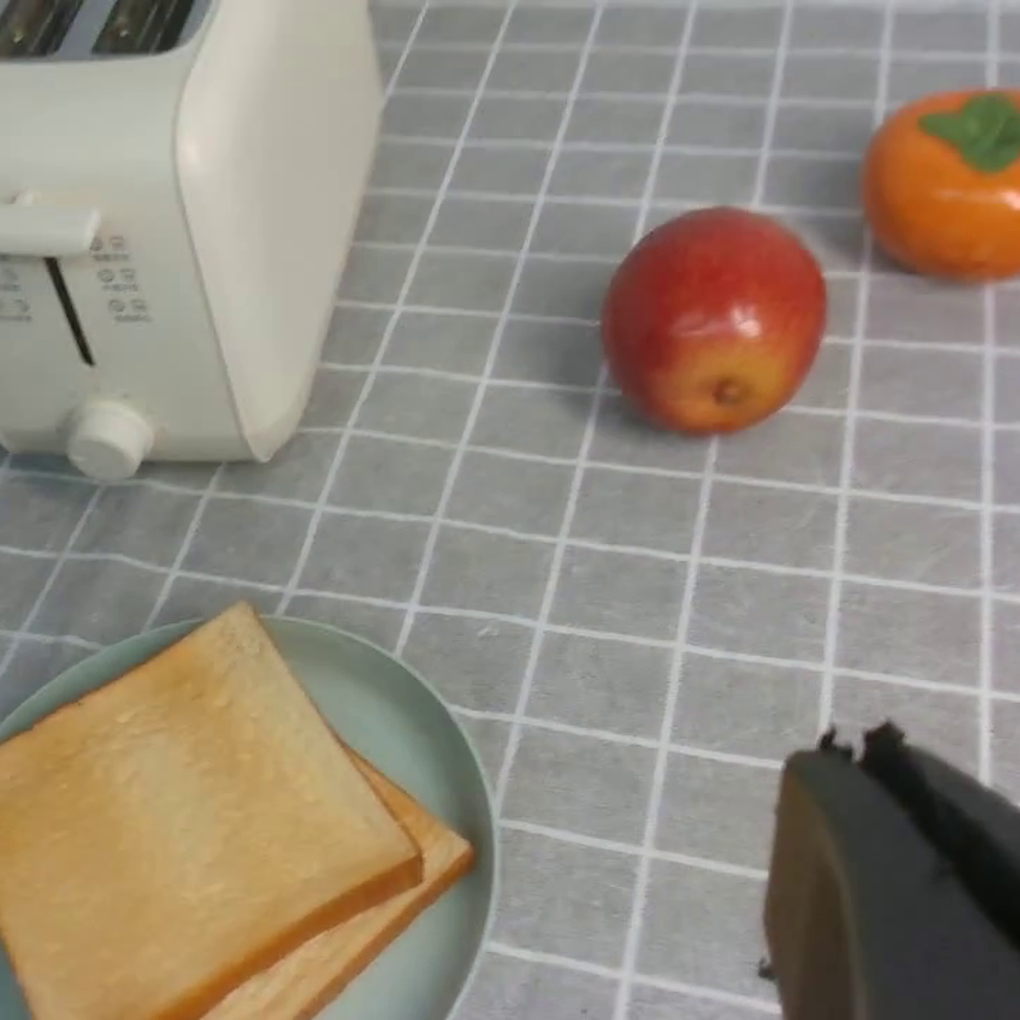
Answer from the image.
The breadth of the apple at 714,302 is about 7.7 cm.
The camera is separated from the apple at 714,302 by 44.9 cm.
